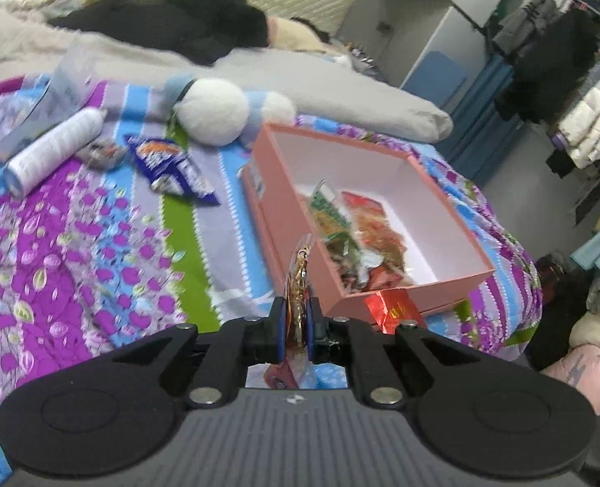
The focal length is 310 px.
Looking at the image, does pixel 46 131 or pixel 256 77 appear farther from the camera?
pixel 256 77

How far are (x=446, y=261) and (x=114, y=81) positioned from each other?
0.742 m

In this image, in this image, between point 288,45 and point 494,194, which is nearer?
point 288,45

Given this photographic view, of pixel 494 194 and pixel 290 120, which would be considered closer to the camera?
pixel 290 120

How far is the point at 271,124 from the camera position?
0.450 metres

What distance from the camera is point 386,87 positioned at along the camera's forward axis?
111.3 cm

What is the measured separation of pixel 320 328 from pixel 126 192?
40.4 centimetres

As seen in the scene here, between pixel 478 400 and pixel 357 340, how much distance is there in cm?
4.4

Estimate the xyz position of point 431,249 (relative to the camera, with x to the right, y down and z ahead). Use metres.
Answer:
(0.259, 0.013, 0.569)

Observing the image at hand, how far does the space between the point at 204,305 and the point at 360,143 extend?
1.302 ft

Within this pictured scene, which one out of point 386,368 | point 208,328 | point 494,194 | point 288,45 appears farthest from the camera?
point 494,194

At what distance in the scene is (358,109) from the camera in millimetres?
824

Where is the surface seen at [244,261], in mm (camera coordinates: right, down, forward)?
(-74, 25, 409)

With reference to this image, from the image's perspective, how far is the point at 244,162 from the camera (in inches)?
21.48

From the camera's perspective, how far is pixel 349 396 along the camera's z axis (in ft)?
0.203

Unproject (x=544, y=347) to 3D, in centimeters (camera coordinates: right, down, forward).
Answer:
(148.4, 65.2, 134.1)

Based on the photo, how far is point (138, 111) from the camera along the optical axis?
48.3 cm

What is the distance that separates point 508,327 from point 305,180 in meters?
0.592

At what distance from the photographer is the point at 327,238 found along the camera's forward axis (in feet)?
1.355

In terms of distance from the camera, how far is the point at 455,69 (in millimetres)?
1530

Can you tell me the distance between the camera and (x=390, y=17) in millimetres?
1801

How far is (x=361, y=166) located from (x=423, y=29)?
185.2 cm

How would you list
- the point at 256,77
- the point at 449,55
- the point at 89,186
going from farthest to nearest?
the point at 449,55 > the point at 256,77 > the point at 89,186
